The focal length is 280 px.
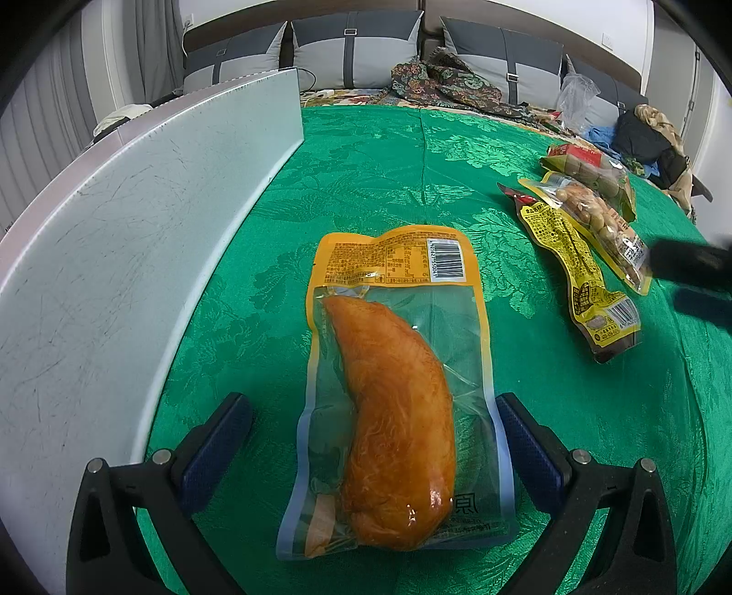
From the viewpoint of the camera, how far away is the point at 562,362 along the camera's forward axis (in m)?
0.118

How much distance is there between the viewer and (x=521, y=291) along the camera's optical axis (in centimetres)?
14.6

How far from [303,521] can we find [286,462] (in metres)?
0.025

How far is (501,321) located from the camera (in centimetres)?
13.4

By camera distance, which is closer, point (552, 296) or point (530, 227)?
point (552, 296)

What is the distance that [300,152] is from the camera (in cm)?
26.3

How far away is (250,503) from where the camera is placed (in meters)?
0.084

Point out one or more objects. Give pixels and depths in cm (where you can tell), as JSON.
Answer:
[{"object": "yellow packet", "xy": [579, 270], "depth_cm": 14.6}, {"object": "peanut bag", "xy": [600, 224], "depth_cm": 16.5}, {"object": "red-topped bag", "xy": [590, 172], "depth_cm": 19.9}, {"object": "green cloth", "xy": [375, 174], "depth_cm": 22.4}, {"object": "white panel", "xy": [128, 256]}, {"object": "chicken pouch", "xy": [398, 394], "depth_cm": 8.8}]

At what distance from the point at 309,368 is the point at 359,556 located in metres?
0.082

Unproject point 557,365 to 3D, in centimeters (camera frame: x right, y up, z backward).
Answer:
(9.4, -2.6, -11.7)

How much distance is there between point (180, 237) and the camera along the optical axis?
0.120 metres

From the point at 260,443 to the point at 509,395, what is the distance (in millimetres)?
103

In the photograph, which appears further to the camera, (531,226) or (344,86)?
(344,86)

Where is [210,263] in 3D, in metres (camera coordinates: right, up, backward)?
(-0.097, 0.031, -0.152)

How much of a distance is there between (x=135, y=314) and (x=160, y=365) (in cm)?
3.1

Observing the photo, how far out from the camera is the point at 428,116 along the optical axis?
14.03 inches

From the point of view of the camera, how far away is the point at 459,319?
13.2 cm

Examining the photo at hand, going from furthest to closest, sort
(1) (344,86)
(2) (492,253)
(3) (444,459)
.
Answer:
1. (1) (344,86)
2. (2) (492,253)
3. (3) (444,459)
